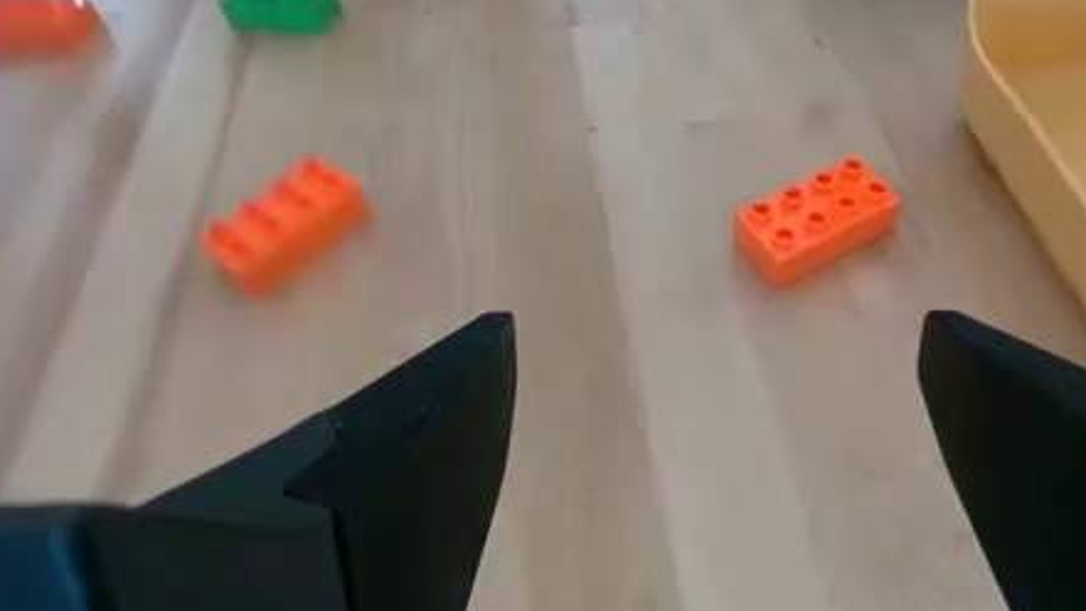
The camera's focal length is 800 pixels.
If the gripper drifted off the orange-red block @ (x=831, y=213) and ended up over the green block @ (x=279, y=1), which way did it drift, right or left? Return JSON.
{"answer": "left"}
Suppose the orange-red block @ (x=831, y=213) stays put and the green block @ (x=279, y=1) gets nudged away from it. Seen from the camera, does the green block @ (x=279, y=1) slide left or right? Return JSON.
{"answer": "left"}
